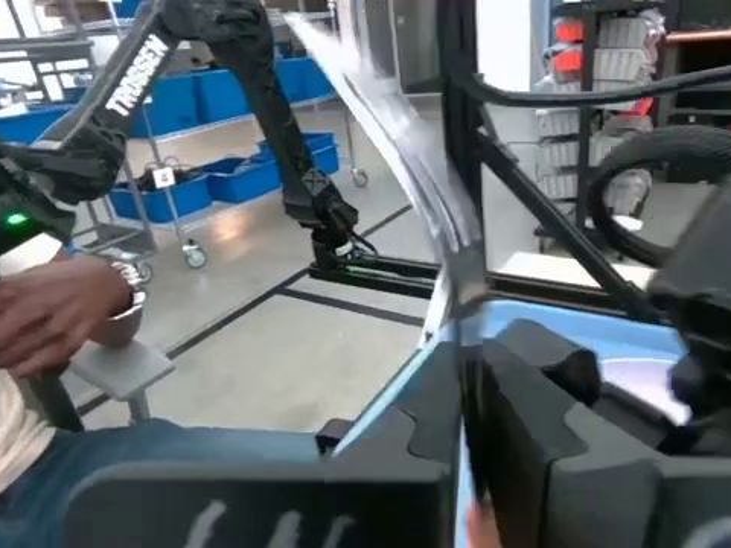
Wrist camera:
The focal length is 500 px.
* **measured distance pixel (302, 398) to pixel (328, 210) (millimetres):** 1195
* **real distance pixel (675, 521) to pixel (419, 265) (millimetres):** 727
* **more distant of pixel (227, 340) / pixel (358, 264):** pixel (227, 340)
* **distant one of pixel (419, 265), pixel (230, 104):** pixel (230, 104)
* **pixel (302, 398) camera distance (millimetres):** 1779
* **pixel (675, 521) depth from viewpoint (millimetres):** 33
* **pixel (328, 210) range from camera (millimetres):** 724
